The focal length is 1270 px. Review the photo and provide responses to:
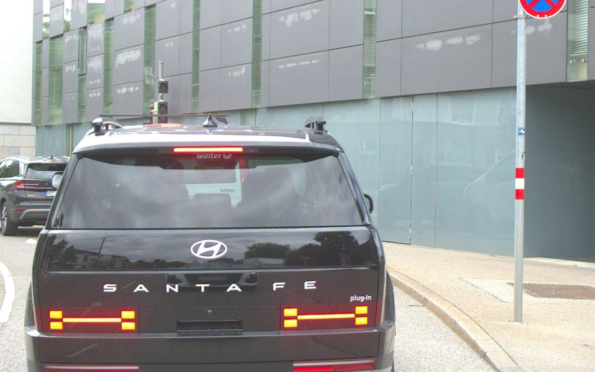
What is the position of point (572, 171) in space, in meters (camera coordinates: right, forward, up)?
(4.53, 20.91, 0.24)

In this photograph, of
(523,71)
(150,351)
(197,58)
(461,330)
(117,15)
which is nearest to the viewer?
(150,351)

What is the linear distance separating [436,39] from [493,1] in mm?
1900

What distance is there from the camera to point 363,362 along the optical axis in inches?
233

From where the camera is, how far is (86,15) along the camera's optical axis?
44.3 metres

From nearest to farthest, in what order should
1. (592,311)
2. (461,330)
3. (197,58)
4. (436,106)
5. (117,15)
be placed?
(461,330) < (592,311) < (436,106) < (197,58) < (117,15)

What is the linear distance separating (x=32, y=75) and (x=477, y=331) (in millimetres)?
46903

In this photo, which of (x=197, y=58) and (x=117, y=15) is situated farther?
(x=117, y=15)

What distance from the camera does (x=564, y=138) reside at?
2083cm

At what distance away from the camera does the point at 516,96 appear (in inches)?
823

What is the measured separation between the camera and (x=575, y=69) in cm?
1923

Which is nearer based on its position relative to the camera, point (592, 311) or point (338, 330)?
point (338, 330)

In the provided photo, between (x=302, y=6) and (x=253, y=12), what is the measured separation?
106 inches

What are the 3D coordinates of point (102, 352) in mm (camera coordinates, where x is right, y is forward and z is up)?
(-883, 5782, -748)

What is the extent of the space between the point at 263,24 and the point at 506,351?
68.8 feet

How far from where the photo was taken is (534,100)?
20661mm

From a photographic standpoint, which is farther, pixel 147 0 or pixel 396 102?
pixel 147 0

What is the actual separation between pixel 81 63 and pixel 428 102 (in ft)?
77.2

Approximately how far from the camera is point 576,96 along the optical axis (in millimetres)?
20920

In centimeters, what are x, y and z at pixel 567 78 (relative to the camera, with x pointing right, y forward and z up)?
(411, 1937, 163)

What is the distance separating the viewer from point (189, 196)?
781cm

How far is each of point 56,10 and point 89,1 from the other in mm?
4684

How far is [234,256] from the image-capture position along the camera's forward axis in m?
5.61
